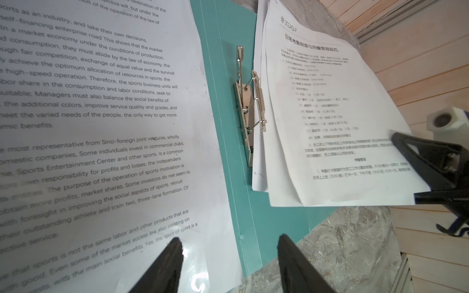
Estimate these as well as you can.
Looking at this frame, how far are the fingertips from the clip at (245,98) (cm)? 15.5 cm
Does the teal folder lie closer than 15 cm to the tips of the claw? nope
